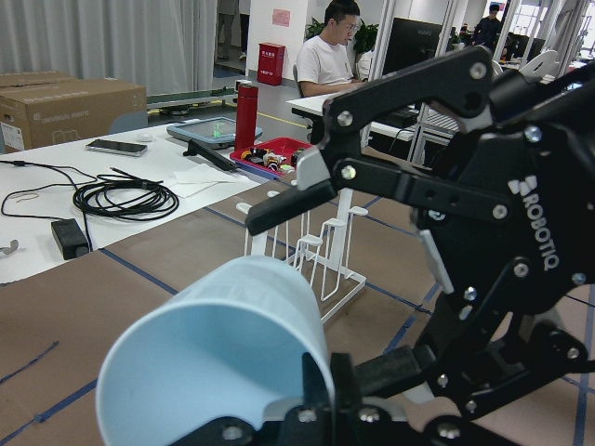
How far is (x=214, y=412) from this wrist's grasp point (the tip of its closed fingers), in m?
0.05

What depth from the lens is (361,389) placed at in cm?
19.3

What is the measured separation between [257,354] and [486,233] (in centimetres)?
11.5

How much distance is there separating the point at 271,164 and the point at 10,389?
90.1 cm

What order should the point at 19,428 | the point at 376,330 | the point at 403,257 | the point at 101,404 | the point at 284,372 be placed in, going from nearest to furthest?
the point at 101,404 < the point at 284,372 < the point at 19,428 < the point at 376,330 < the point at 403,257

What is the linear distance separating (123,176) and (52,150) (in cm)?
29.3

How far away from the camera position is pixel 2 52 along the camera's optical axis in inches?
119.21

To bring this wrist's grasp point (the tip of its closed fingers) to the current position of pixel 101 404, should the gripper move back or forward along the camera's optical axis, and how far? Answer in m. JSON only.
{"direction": "back", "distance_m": 0.022}

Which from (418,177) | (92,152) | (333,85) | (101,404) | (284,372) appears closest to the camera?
(101,404)

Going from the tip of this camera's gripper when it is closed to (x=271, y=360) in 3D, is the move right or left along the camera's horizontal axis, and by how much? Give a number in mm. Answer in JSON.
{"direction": "left", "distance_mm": 26}

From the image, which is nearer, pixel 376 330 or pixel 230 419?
pixel 230 419

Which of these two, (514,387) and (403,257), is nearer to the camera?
(514,387)

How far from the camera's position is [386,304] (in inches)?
27.10

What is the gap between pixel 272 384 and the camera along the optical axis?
18.8 centimetres

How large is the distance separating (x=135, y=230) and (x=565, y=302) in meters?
0.85

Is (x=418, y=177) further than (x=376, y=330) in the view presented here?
No

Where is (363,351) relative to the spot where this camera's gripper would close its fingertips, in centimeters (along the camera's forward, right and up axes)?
(42.7, 7.4, -11.5)

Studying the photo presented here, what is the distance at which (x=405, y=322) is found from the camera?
655 mm

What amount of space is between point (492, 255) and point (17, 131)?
3.04 m

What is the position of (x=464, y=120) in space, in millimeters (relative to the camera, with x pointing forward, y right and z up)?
(167, 64, 41)

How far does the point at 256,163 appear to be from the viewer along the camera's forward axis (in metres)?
1.29

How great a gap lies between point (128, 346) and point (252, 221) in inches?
2.55

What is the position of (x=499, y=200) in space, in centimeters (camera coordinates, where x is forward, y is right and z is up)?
(16.7, 7.7, 1.0)

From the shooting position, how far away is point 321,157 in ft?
0.54

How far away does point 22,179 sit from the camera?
3.483ft

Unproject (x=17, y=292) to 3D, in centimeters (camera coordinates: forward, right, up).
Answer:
(59.7, -39.2, -9.4)

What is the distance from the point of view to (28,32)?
312.0 cm
